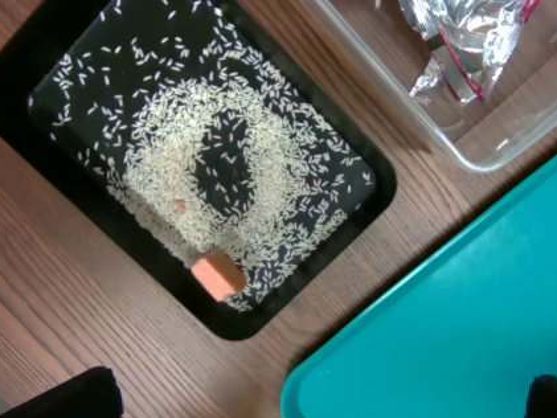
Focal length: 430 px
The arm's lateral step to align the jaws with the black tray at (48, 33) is 20 cm left.
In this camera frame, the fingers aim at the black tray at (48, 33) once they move up.
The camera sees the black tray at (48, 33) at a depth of 31 cm.
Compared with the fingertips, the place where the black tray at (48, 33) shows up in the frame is higher.
